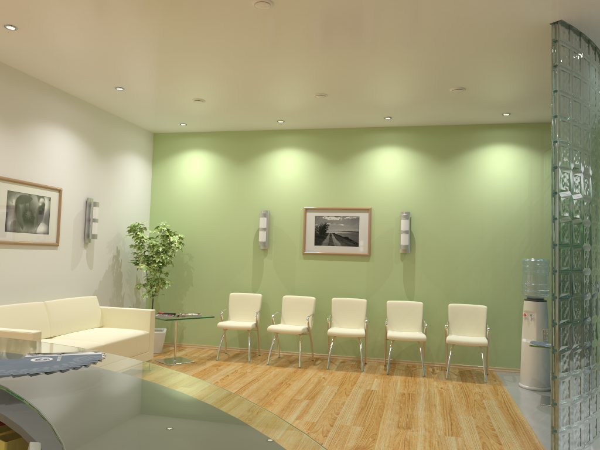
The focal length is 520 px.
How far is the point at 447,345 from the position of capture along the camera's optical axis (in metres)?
6.73

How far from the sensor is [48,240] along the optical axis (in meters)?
6.05

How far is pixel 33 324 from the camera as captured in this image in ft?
17.3

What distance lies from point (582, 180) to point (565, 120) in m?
0.53

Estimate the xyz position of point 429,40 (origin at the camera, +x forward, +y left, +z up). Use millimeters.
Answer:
(4489, -1121, 1597)

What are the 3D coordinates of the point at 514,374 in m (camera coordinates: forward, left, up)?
(6.75, -2.78, -1.95)

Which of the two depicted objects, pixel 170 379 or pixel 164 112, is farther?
pixel 164 112

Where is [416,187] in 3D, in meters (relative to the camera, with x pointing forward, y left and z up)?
(7.34, -1.64, 0.53)

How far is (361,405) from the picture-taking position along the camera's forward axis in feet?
16.9

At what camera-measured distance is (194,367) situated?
6.59 meters

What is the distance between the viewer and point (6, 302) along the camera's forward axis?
5.45m

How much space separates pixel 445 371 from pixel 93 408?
6.39 meters

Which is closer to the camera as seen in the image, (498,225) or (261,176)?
(498,225)

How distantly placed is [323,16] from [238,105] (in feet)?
8.94

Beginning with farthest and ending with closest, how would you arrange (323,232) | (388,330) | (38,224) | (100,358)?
(323,232) → (388,330) → (38,224) → (100,358)

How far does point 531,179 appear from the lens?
6.99 m

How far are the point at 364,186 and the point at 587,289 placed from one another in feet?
12.1

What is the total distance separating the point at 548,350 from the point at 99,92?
6.11m

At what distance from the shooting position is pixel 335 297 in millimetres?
7504

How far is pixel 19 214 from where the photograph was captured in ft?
18.4

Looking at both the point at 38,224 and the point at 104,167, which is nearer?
the point at 38,224

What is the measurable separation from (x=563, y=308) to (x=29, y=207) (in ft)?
17.7

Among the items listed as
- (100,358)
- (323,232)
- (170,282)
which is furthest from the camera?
(170,282)
